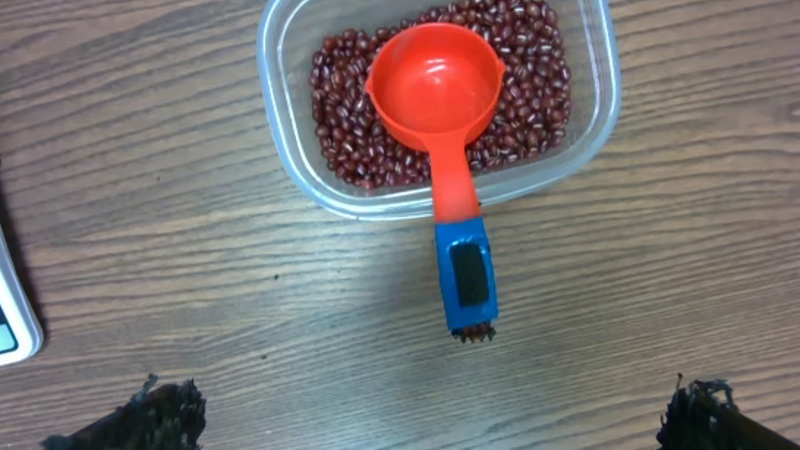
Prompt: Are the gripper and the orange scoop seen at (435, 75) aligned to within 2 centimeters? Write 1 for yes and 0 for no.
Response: 0

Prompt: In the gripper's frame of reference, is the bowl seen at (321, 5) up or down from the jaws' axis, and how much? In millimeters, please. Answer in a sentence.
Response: The TCP, moving up or down in the gripper frame to center on the bowl seen at (321, 5), needs to go 78 millimeters up.

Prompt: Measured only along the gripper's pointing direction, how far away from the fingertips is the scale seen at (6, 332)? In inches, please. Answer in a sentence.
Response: Along the tool axis, the scale seen at (6, 332) sits beyond the tool tip by 5.8 inches.

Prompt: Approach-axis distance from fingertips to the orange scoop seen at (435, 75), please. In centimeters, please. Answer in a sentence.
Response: In the pointing direction, the distance still to close between the jaws and the orange scoop seen at (435, 75) is 19.1 centimeters.

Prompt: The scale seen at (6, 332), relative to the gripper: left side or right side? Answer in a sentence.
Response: The scale seen at (6, 332) is positioned to the gripper's left.

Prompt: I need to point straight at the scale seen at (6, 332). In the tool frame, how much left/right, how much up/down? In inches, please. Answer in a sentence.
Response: The sideways and vertical offset from the gripper's axis to the scale seen at (6, 332) is 9.7 inches to the left and 3.6 inches down.

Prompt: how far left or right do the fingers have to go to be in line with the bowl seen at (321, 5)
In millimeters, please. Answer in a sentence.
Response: The left-right offset of the bowl seen at (321, 5) with respect to the end effector is 55 millimeters to the left.

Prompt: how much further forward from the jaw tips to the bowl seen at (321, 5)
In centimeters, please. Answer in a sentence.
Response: The along-axis distance from the fingertips to the bowl seen at (321, 5) works out to 17.4 centimeters.

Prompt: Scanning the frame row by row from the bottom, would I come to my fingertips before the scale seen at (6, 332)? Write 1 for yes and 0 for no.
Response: 1.

